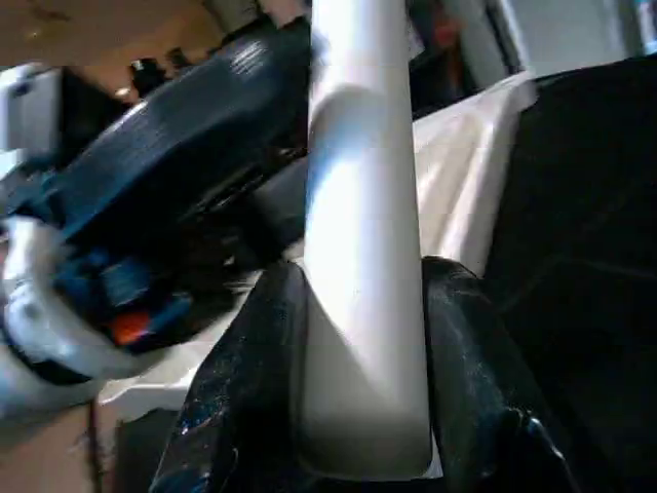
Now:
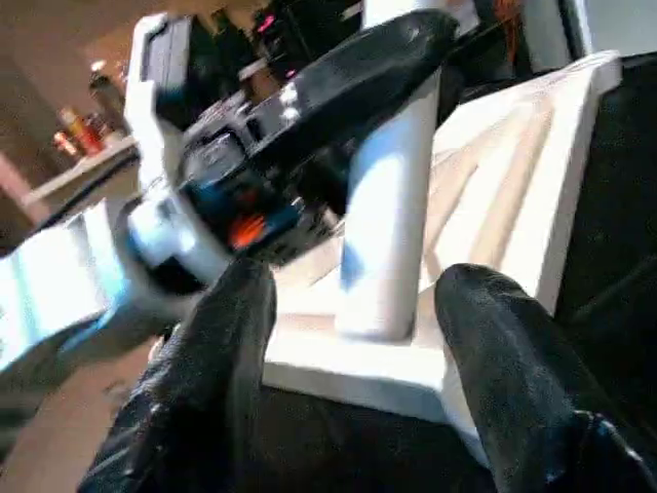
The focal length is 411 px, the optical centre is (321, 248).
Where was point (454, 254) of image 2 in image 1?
hidden
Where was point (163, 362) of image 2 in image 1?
on the gripper
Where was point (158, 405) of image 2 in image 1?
on the gripper
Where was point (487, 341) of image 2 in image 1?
on the gripper
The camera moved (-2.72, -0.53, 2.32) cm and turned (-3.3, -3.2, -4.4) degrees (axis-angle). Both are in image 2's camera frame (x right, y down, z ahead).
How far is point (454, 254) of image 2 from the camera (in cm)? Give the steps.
In image 1: hidden, so can't triangulate
Depth ≈ 32.3 cm
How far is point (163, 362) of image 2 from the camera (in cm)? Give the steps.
In image 1: it moves with the camera, so can't triangulate
Depth ≈ 6.8 cm
